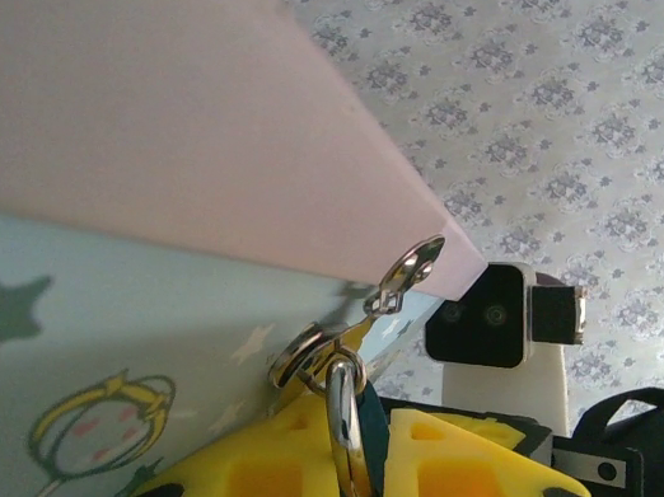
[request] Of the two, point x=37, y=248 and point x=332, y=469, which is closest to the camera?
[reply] point x=37, y=248
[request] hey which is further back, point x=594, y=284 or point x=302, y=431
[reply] point x=594, y=284
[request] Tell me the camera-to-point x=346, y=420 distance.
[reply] 7.2cm
